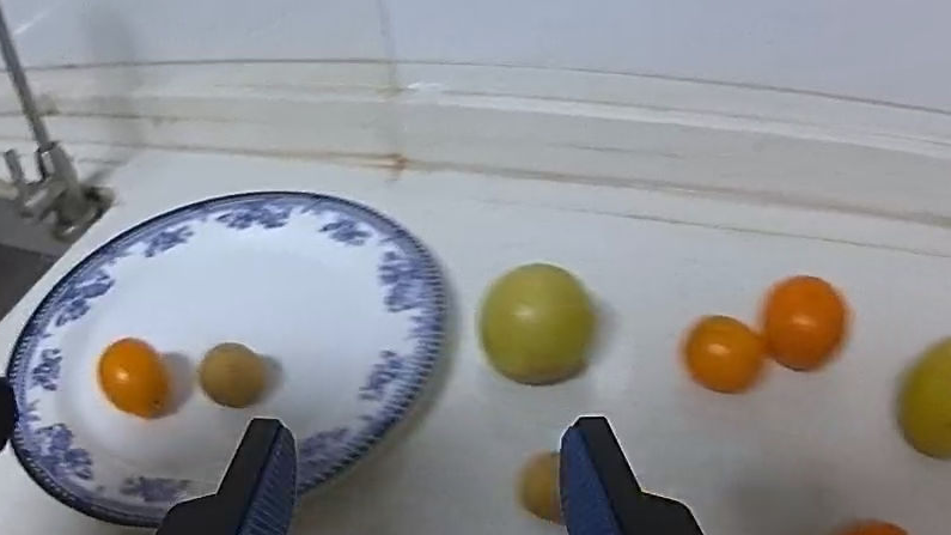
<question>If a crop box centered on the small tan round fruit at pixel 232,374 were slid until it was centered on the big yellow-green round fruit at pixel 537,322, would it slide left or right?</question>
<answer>right</answer>
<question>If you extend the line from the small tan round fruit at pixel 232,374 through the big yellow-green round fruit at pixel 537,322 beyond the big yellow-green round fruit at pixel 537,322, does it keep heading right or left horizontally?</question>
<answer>right</answer>
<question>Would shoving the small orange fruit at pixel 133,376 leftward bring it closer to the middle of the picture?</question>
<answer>no</answer>
